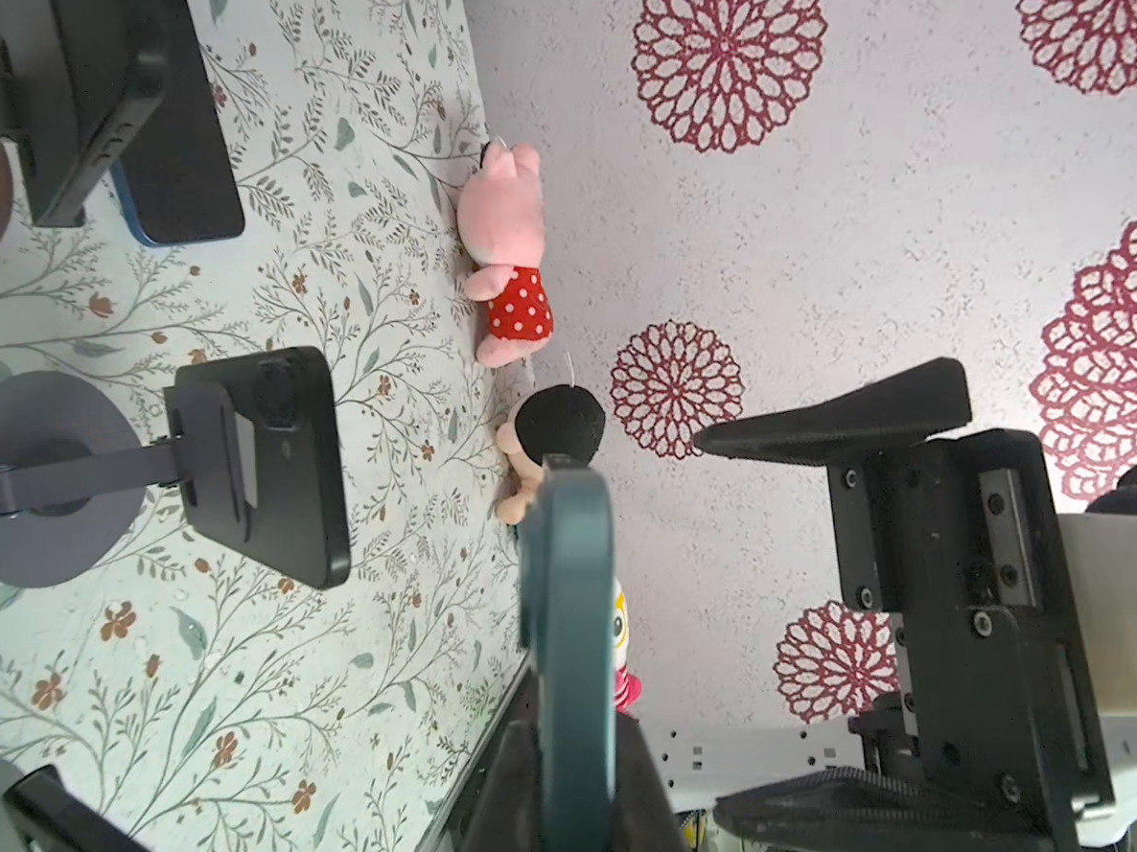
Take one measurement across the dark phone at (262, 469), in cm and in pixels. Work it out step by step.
Actual size ≈ 6.8 cm
Opposite edges: (250, 356), (273, 568)
Size in pixels = √((273 − 250)² + (568 − 356)²) = 213 px
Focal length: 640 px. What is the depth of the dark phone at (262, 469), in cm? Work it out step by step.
Distance = focal length × actual size ÷ size in pixels = 640 × 6.8 ÷ 213 = 20.4 cm
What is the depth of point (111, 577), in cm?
30.4
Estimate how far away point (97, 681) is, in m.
0.293
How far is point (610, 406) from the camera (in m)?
0.855
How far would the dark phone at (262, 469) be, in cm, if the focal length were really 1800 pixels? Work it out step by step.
Distance = focal length × actual size ÷ size in pixels = 1800 × 6.8 ÷ 213 = 57.5 cm
